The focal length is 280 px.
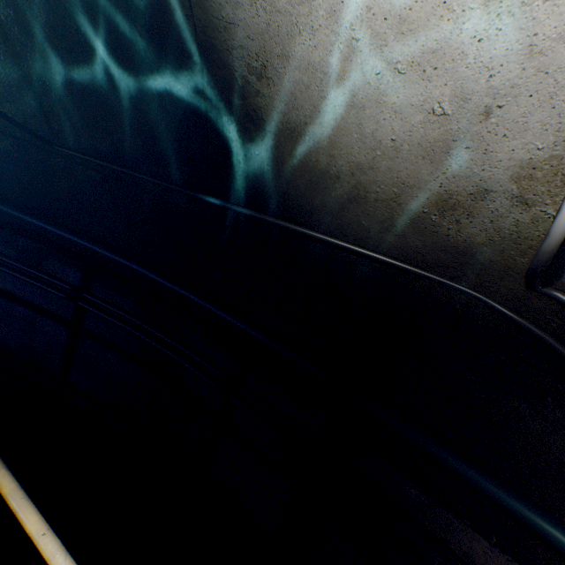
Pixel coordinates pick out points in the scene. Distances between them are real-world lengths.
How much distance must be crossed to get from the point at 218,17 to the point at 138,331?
2290 mm

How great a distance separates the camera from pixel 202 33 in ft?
5.10

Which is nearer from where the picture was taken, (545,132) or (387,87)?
(545,132)

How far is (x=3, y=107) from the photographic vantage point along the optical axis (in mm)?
2338

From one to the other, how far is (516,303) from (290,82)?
1.52m

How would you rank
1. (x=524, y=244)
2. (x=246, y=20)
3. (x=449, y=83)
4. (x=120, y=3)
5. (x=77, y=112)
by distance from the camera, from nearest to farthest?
1. (x=449, y=83)
2. (x=524, y=244)
3. (x=246, y=20)
4. (x=120, y=3)
5. (x=77, y=112)

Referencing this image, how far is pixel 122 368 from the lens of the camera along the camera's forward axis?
2688 millimetres

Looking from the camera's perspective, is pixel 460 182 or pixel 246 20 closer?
pixel 460 182

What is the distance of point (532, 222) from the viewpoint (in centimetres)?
115

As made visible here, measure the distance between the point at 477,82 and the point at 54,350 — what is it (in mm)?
3769

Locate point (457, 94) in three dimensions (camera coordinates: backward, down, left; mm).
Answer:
(-1106, -738, -686)

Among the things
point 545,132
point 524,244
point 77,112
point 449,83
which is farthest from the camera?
point 77,112

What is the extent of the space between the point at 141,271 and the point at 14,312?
1635 millimetres

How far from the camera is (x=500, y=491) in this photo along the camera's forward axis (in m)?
1.31

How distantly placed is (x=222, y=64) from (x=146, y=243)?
1.48 meters

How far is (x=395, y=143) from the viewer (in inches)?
52.2

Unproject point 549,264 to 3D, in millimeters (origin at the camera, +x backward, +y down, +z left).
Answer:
(-1160, -74, -1097)

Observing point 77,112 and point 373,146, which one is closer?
point 373,146

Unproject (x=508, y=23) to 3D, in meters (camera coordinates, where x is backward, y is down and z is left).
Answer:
(-0.92, -0.85, -0.74)

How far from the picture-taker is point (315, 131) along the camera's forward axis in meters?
1.51

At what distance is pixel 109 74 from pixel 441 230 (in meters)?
2.36

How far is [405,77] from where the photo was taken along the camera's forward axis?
1167mm

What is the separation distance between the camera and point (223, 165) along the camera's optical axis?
6.46ft
